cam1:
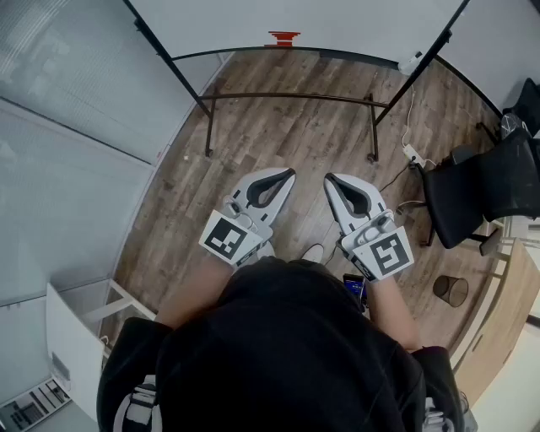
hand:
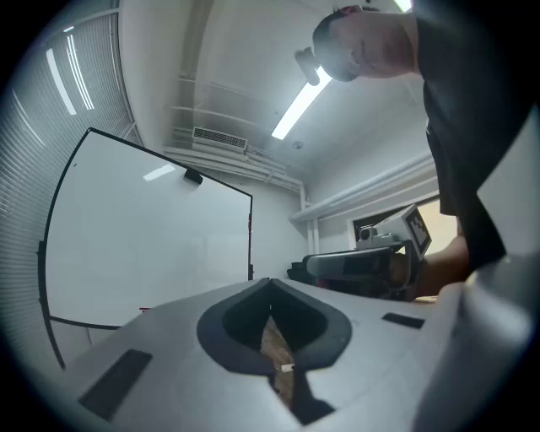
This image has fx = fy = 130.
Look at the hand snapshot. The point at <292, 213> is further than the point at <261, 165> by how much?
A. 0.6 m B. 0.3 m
A
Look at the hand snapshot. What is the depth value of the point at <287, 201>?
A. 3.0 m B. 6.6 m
A
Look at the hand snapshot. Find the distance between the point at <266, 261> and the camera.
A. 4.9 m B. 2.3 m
B
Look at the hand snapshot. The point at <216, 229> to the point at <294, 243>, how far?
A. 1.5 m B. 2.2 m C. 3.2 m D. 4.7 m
B
